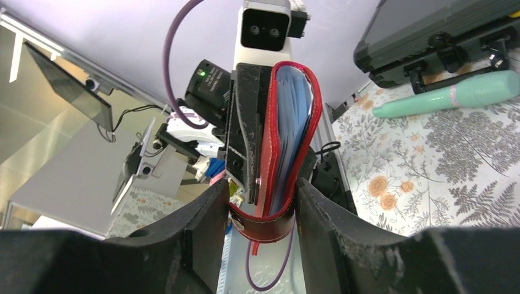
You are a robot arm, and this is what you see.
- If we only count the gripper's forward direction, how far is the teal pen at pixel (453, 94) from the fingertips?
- about 23 centimeters
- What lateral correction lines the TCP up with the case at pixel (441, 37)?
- 28 centimeters right
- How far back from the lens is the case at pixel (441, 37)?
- about 41 centimeters
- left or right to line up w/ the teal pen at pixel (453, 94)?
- right
